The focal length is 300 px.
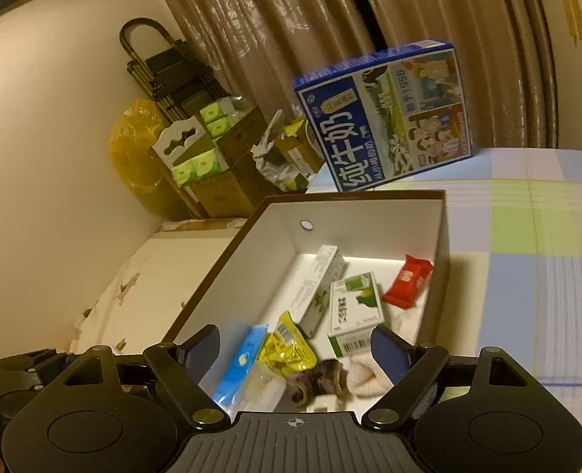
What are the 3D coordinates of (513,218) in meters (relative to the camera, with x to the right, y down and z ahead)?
(0.318, -0.033, 0.341)

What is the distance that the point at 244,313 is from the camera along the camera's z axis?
1.258 feet

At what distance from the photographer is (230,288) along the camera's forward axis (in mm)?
361

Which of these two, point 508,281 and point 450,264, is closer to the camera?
point 508,281

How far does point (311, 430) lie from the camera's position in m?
0.05

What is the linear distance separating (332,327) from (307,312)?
0.07 metres

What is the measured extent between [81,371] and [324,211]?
34.1 cm

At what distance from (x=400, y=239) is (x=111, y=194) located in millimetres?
1499

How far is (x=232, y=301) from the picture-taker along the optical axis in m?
0.36

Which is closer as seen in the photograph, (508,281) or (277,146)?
(508,281)

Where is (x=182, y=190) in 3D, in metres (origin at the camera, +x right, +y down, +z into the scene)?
(-0.512, -0.220, 1.337)

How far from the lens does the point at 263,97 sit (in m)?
1.63

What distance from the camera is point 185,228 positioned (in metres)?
1.42

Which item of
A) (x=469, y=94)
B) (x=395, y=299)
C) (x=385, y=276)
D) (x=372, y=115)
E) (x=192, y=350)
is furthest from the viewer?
(x=469, y=94)

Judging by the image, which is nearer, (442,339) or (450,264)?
(442,339)

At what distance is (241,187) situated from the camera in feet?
3.75

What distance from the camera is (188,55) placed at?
1.58 meters

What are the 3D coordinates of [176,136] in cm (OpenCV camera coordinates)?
(-56.2, -49.7, 133.4)

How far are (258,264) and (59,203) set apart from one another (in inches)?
52.88

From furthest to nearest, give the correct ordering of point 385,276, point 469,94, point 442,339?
point 469,94
point 385,276
point 442,339

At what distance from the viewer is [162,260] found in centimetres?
129.6

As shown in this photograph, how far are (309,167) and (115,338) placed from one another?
1.04 metres

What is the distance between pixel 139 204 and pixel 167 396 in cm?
165.9
